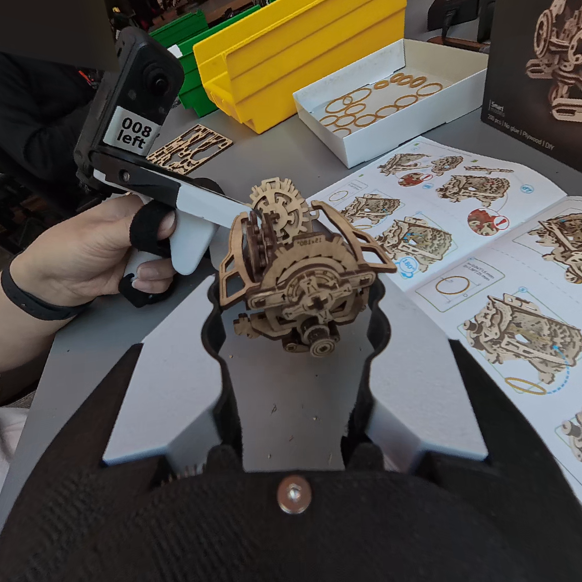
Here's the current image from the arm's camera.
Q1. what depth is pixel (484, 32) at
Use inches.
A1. 14.3

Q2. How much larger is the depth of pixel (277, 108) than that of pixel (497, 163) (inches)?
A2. 7.9

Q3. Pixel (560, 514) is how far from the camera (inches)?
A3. 1.9

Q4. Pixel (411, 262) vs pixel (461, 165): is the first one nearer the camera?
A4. Yep.

